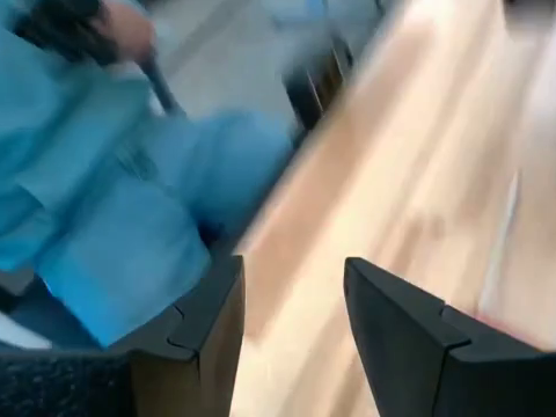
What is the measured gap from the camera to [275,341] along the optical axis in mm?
227

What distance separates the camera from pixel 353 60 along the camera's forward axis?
38.4cm

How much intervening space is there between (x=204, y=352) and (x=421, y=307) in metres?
0.042

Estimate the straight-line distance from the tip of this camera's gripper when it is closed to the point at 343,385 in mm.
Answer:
121

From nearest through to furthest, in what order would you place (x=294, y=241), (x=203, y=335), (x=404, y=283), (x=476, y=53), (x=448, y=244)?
(x=203, y=335)
(x=404, y=283)
(x=448, y=244)
(x=294, y=241)
(x=476, y=53)

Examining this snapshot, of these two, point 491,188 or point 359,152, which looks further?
point 359,152

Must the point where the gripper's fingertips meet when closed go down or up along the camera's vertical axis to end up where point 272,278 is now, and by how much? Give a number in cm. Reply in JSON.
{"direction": "down", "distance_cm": 2.8}

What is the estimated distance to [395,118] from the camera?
311 mm

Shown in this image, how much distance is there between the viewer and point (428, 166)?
26.9 centimetres

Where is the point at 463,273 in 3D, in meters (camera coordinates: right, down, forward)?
(0.104, 0.037, 0.215)

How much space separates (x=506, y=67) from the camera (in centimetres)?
30.2

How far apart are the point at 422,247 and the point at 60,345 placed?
0.745 meters

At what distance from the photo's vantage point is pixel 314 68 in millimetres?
309

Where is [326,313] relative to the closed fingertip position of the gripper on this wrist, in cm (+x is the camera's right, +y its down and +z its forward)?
(2.3, 4.4, 11.8)

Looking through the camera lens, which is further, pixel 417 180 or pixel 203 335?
pixel 417 180

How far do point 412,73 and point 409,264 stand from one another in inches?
7.60

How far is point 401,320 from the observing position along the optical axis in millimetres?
72

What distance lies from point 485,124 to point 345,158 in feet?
0.331

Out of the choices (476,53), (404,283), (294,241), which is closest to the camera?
(404,283)

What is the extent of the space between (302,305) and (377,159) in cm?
12.8

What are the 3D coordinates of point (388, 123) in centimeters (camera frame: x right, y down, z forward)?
(9.0, -6.9, 31.1)

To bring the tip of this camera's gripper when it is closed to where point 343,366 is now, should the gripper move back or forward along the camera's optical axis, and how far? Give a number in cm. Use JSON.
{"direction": "forward", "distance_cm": 9.6}

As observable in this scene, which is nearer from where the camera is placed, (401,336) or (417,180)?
(401,336)

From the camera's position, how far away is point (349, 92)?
1.160 feet

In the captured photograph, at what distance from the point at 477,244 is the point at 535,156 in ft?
0.249

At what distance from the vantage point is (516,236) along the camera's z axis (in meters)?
0.218

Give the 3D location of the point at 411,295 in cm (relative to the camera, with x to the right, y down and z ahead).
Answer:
(2.8, 1.8, 7.9)
